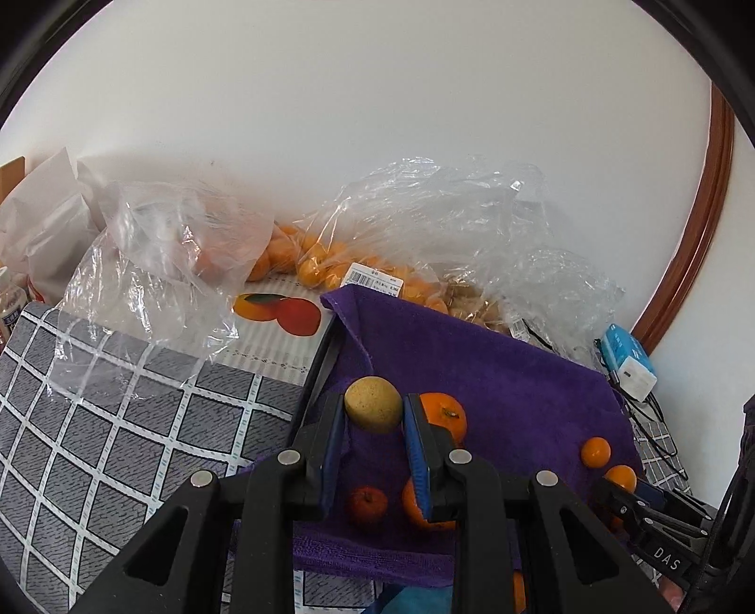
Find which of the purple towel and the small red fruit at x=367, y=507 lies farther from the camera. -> the purple towel
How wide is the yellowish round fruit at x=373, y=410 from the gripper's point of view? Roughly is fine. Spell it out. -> one inch
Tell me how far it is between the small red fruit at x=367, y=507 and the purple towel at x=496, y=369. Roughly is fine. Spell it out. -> eight inches
